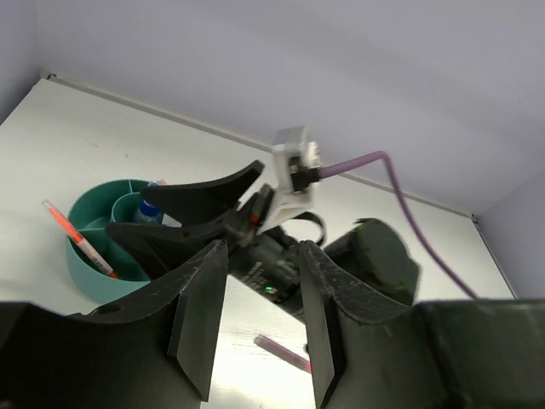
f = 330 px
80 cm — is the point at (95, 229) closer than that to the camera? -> Yep
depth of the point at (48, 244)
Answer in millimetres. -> Looks like 422 mm.
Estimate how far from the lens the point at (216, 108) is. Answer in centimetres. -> Somewhere near 71.4 cm.
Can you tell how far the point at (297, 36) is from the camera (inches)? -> Close to 23.9 in.
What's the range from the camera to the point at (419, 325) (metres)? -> 0.034 m or so.
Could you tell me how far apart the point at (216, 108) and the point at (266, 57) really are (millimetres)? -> Around 154 mm, point to point.
